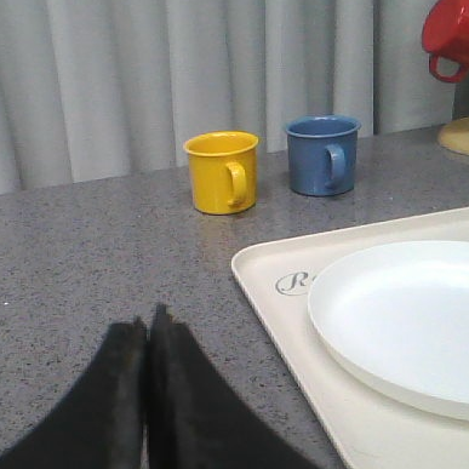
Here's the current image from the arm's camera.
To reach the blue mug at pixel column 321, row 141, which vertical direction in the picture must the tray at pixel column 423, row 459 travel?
up

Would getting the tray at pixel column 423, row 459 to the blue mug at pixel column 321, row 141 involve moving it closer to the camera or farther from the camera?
farther

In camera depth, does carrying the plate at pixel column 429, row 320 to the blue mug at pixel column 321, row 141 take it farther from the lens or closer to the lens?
farther

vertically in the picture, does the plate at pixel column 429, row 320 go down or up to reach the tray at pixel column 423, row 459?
down

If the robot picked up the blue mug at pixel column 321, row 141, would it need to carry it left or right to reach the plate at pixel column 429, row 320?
right

